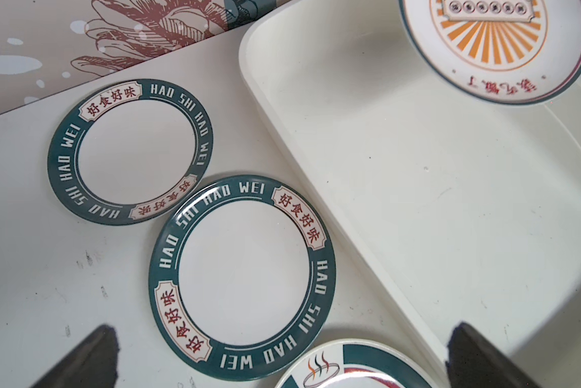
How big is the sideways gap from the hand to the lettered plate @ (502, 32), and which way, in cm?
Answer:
20.0 right
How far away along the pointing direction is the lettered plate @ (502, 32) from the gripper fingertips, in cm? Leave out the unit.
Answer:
25.6
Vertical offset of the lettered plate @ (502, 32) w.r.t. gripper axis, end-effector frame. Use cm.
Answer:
3.2 up
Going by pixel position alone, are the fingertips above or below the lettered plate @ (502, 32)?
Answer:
below
